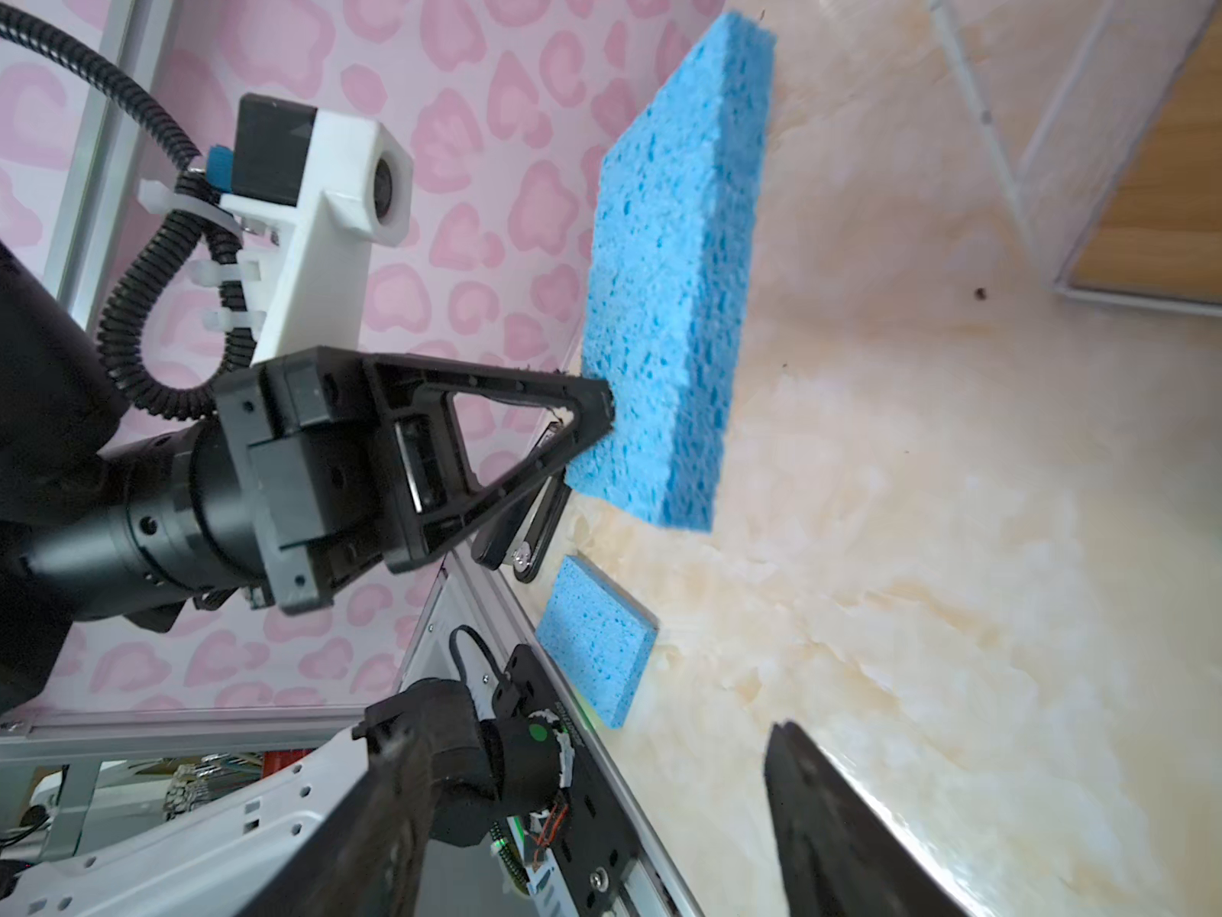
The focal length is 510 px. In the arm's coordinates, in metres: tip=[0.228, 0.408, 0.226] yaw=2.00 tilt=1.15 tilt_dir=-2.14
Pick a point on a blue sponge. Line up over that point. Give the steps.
Blue sponge: pixel (683, 166)
Spot straight below the gripper: (980, 726)
Gap right in the picture ≈ 0.024 m, ignoring height (the point only appears left of the landing spot because of the viewpoint)
Gap up in the picture ≈ 0.129 m
Picture right, in the arm's axes = (cos(yaw), sin(yaw)) = (cos(2.00), sin(2.00)) = (-0.416, 0.909)
Picture up, in the arm's axes = (-sin(yaw), cos(yaw)) = (-0.909, -0.416)
Move = gap right × picture right + gap up × picture up = 0.024 × (-0.416, 0.909) + 0.129 × (-0.909, -0.416) = (-0.127, -0.032) m
New position = tip + move = (0.228, 0.408) + (-0.127, -0.032) = (0.101, 0.376) m
Length of the move = √((-0.127)² + (-0.032)²) = 0.131 m
Already lined up (within 0.02 m)? 0.131 ≥ 0.02, so no
